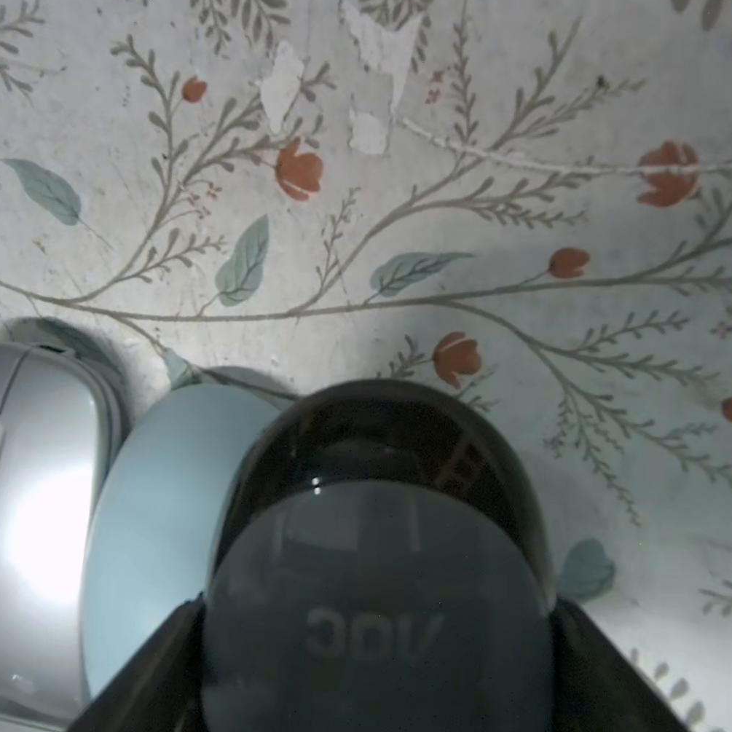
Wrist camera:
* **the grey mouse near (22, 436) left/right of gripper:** left
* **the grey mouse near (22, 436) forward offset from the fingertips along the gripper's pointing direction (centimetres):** 5
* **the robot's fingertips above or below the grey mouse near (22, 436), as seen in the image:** below
